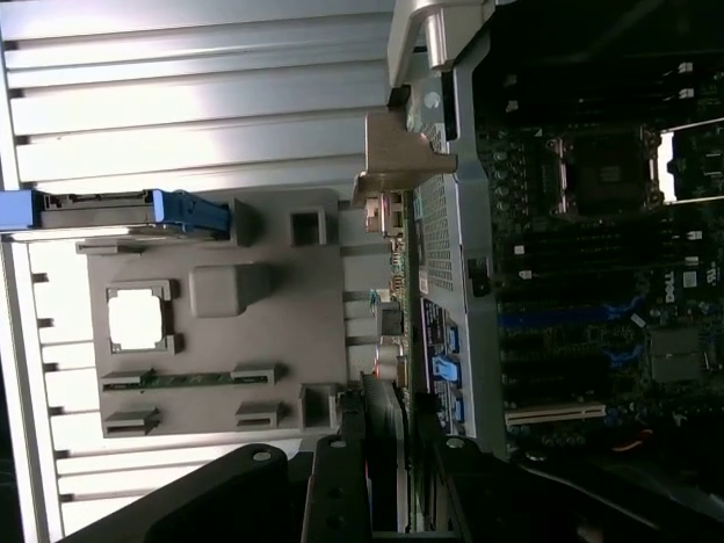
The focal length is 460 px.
distance the fixture near (223, 295) and pixel (497, 203)
roughly 23.8 cm
From the camera, how far is pixel (385, 175)?
roughly 12.9 cm
Say which is nearer to the lens: pixel (681, 286) or the case wall near (456, 283).
the case wall near (456, 283)
Guess how far pixel (23, 143) is from the lens.
roughly 39.9 cm
From this vantage point, how far off is pixel (375, 143)?
roughly 12.7 cm
How far away from the viewer does the fixture near (223, 295) sit?
roughly 25.5 cm
Depth to pixel (385, 105), please.
roughly 39.6 cm
Let me know the depth of pixel (497, 203).
roughly 38.1 cm
